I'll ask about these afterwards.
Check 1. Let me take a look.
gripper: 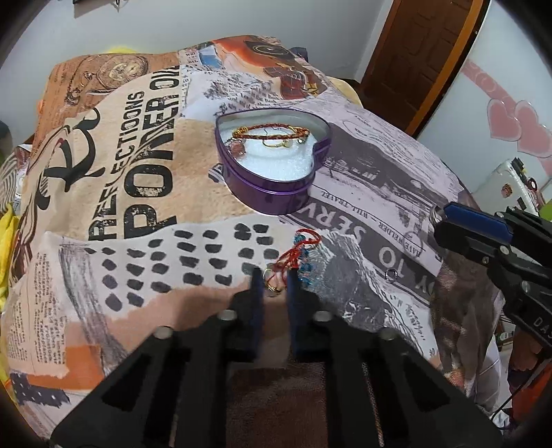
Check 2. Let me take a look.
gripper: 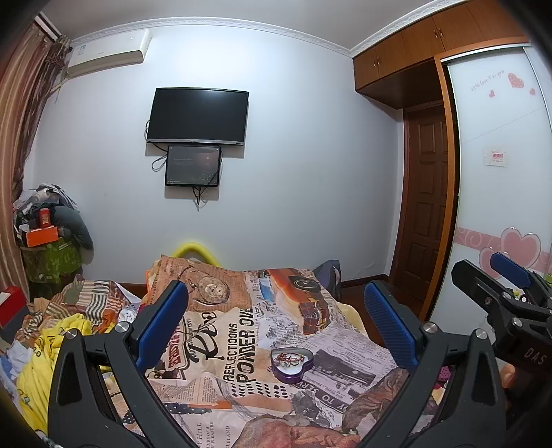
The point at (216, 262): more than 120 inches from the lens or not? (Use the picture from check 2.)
nope
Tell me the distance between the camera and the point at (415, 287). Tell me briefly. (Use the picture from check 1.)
5.0 inches from the camera.
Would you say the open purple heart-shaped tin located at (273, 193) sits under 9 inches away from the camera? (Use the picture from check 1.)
yep
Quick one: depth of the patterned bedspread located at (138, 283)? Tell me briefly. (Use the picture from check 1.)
Looks like 3.7 inches.
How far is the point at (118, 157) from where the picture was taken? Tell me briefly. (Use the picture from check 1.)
Approximately 6.1 inches.
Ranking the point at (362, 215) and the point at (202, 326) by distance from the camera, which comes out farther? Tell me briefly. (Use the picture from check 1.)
The more distant is the point at (362, 215).
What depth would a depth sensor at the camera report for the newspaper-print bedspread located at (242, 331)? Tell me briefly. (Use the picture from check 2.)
About 20.4 inches.
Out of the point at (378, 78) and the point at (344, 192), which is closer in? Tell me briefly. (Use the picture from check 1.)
The point at (344, 192) is nearer the lens.
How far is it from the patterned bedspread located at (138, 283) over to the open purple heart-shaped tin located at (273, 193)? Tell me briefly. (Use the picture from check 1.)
It's about 3.9 inches.
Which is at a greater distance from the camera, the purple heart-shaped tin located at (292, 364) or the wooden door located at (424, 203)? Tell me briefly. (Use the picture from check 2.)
The wooden door is deeper.
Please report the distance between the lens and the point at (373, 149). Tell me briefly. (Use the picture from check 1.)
Close to 8.2 inches.
